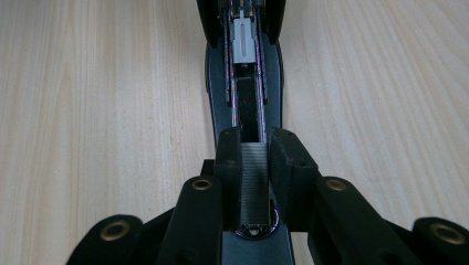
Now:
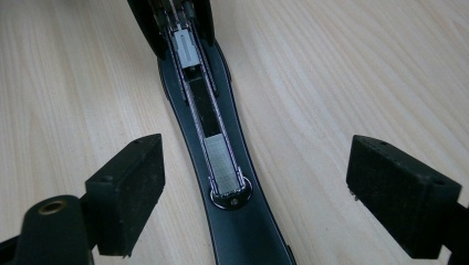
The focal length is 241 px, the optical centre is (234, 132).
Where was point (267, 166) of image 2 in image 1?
hidden
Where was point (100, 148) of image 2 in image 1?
[123, 127]
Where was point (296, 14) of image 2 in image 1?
[378, 28]
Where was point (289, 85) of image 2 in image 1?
[348, 109]
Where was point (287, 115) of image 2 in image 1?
[337, 144]
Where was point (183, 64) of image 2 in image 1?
[235, 58]
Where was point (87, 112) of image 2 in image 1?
[120, 84]
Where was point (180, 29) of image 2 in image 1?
[242, 16]
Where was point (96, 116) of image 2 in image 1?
[128, 91]
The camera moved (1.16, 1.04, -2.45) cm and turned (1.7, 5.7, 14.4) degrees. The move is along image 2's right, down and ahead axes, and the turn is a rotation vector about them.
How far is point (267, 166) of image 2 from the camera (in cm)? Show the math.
Match in image 1: hidden, so can't triangulate
Estimated depth ~ 17.8 cm
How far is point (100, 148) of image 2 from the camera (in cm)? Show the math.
Match in image 1: (123, 127)
Lens distortion: small
Without the rotation = (123, 127) rotated by (-1.7, -5.7, -14.4) degrees = (96, 166)
Shift in y = 166 - 148 = 18 px
Pixels from centre = 166 - 132 = 34 px
Depth = (focal length * move down - pixels from centre * move ahead) / shift = (241 * 1.04 - 34 * (-2.45)) / 18 = (250.64 - (-83.3)) / 18 = 333.94 / 18 = 18.6 cm
